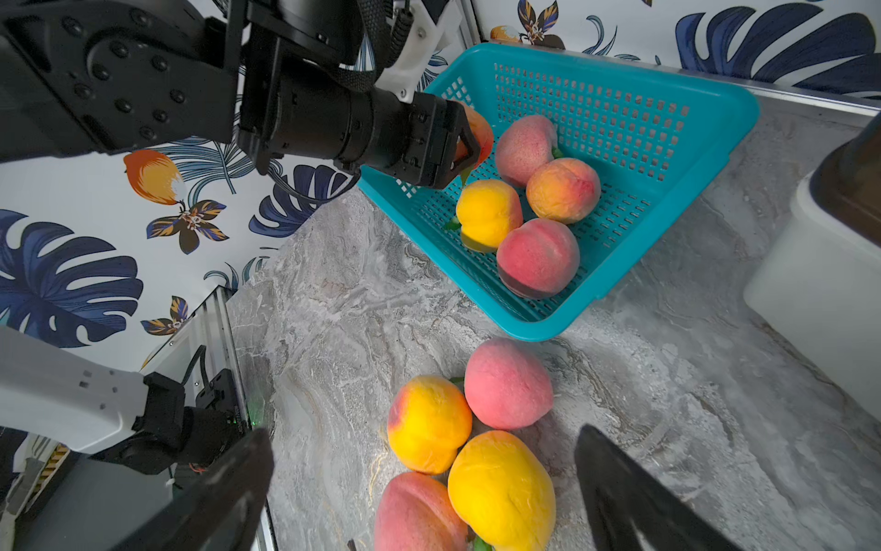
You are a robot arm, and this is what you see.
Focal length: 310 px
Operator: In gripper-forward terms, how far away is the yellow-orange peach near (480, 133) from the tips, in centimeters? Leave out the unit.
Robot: 28.6
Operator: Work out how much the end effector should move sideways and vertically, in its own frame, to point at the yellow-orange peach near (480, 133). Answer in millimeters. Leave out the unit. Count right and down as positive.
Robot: [53, -62]
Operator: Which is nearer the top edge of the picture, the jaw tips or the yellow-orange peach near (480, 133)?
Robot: the yellow-orange peach near (480, 133)
